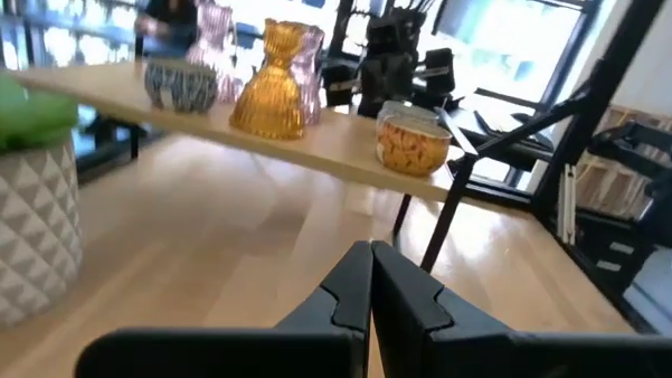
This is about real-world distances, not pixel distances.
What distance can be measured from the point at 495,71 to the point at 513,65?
0.506 ft

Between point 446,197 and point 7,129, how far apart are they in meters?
0.294

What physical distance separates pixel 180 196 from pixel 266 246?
5.74 inches

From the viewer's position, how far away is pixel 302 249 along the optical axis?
42.2 centimetres

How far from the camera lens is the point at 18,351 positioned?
9.25 inches

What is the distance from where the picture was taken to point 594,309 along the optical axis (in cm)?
45.5

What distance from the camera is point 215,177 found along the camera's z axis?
0.539 m

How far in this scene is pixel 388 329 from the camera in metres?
0.080

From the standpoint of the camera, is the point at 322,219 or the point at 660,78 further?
the point at 660,78

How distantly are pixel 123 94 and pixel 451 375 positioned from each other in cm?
35.4

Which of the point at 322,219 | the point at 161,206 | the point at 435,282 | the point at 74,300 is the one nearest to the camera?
the point at 435,282

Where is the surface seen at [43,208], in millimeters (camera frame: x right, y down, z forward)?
(-199, 13, 242)

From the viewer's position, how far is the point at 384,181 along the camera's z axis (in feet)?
0.946

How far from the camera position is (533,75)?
10.736 feet

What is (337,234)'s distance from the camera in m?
0.472

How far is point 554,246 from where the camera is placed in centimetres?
60.6

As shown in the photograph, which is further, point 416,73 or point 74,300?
point 416,73

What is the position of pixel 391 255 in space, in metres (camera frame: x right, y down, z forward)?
(0.014, 0.017, 0.092)

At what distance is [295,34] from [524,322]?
14.85 inches

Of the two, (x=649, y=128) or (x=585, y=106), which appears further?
(x=649, y=128)

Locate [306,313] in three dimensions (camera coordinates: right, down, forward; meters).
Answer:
(-0.005, 0.022, 0.063)

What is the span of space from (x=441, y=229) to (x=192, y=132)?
0.216m

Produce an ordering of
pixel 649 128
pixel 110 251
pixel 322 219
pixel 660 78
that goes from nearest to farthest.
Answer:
pixel 110 251 → pixel 322 219 → pixel 649 128 → pixel 660 78
